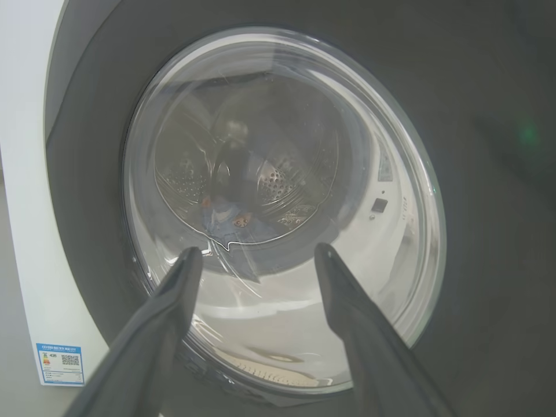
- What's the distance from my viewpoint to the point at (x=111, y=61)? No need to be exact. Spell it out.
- Twenty-seven centimetres.
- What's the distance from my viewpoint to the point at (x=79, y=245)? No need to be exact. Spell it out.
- Thirty-three centimetres.
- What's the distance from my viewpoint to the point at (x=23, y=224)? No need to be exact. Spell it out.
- Thirty-three centimetres.
